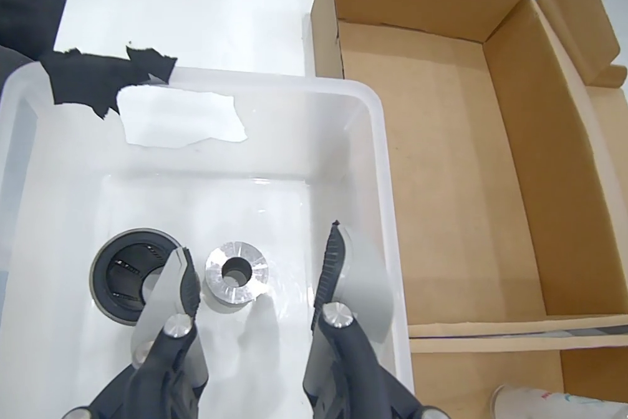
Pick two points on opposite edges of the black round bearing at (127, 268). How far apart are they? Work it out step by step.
Real size: about 4.8 cm
Opposite edges: (103, 312), (149, 229)
Apparent size = sqrt((149 - 103)^2 + (312 - 229)^2) = 95 px
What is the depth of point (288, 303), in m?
0.232
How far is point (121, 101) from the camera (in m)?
0.167
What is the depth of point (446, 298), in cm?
24.5
